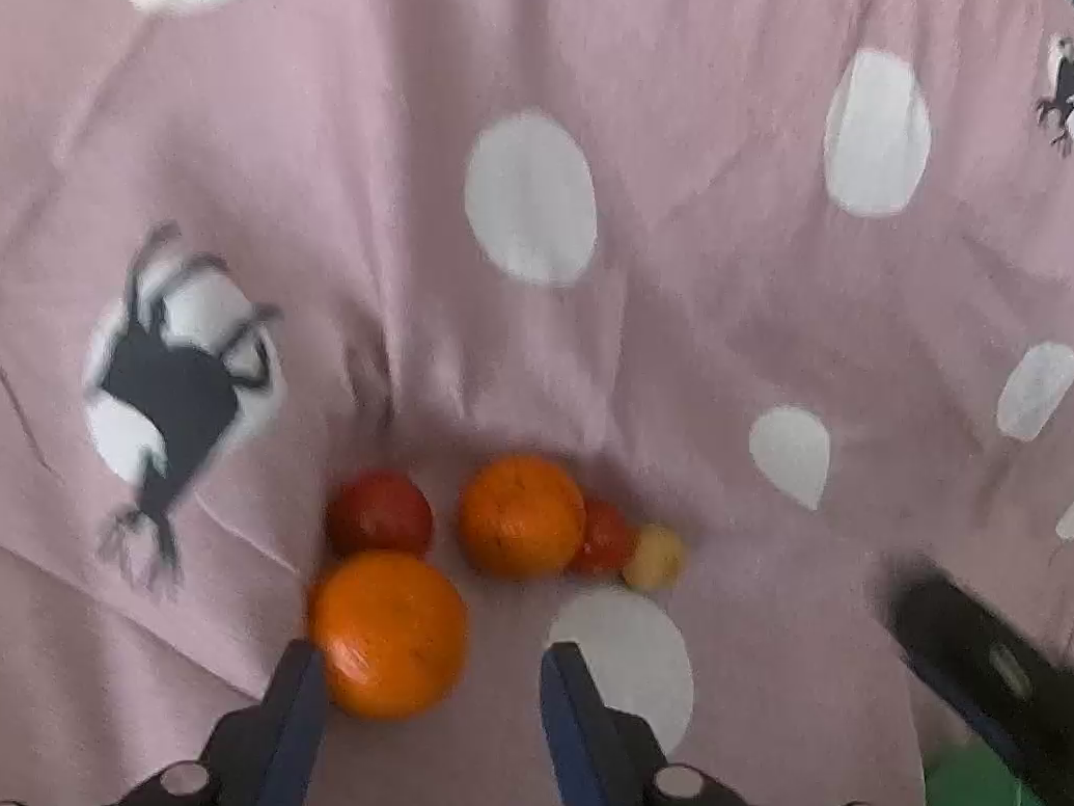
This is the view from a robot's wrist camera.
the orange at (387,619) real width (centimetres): 4
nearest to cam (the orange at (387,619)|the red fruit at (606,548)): orange
